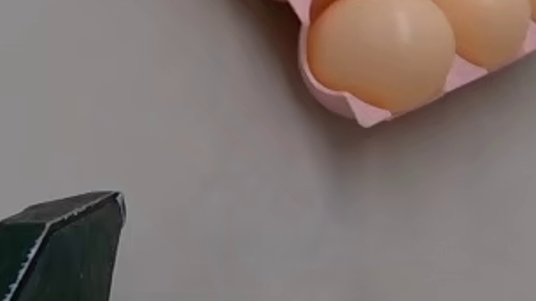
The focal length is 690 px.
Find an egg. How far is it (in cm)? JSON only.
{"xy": [380, 44], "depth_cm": 20.0}
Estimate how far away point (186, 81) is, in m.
0.210
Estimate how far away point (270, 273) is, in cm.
19.0
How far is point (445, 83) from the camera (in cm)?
21.5
